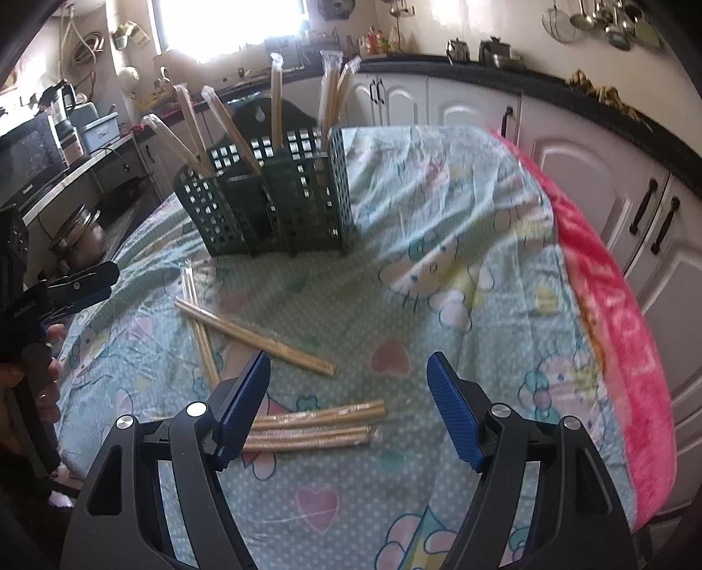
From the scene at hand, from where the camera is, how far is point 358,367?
0.187 meters

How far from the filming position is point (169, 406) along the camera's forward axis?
6.90 inches

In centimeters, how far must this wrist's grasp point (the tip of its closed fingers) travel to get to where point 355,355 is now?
6.6

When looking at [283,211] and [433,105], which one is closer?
[283,211]

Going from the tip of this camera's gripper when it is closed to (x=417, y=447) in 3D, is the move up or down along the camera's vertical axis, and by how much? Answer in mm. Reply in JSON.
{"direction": "down", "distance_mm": 63}

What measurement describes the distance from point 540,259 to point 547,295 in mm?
49

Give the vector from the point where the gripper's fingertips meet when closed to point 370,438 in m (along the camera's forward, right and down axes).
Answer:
(0.022, 0.013, 0.059)

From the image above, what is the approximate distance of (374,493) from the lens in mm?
126

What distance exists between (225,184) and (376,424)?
9.45 inches

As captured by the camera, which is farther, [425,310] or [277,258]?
[277,258]

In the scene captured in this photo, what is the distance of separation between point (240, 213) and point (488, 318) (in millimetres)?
252

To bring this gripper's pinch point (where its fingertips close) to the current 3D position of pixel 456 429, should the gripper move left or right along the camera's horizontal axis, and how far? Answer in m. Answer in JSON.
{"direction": "right", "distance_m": 0.037}

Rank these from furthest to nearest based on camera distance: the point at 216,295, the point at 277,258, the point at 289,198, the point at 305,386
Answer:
the point at 277,258
the point at 216,295
the point at 289,198
the point at 305,386

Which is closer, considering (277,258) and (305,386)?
(305,386)

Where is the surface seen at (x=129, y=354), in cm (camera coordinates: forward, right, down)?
(21.6, -24.1, 7.3)

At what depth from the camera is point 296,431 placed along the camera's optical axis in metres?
0.157

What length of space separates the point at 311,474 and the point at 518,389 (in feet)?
0.497

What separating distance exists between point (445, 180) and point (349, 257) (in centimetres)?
20.6

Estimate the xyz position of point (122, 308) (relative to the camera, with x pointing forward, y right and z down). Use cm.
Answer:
(26.7, -30.6, 2.8)

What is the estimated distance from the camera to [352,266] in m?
0.255

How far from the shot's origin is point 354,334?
0.676ft

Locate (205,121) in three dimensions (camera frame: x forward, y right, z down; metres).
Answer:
(1.115, -0.786, -0.913)

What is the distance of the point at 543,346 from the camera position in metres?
0.171

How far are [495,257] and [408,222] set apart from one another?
0.105 m

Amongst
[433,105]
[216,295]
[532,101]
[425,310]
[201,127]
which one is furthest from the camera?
[201,127]

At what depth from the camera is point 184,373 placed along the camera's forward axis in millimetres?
198

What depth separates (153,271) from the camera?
285 millimetres
